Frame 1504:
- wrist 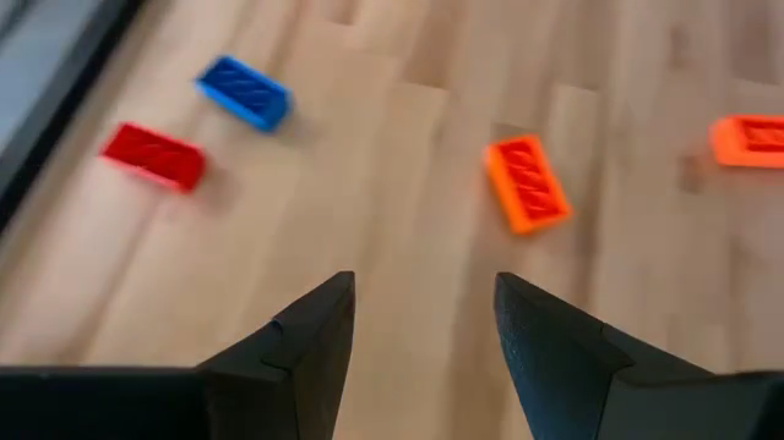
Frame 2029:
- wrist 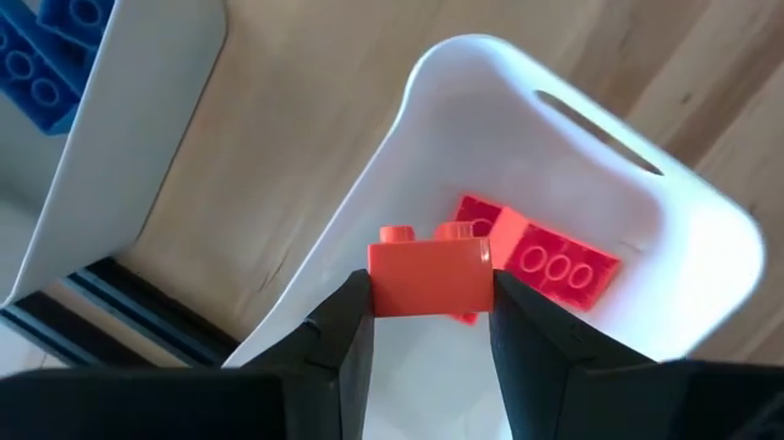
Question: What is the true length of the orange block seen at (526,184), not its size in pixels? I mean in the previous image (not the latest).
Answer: It's about 6.7cm long.

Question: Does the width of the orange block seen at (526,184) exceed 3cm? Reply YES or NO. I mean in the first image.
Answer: YES

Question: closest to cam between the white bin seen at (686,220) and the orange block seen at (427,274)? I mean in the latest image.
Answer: The closer one is the orange block.

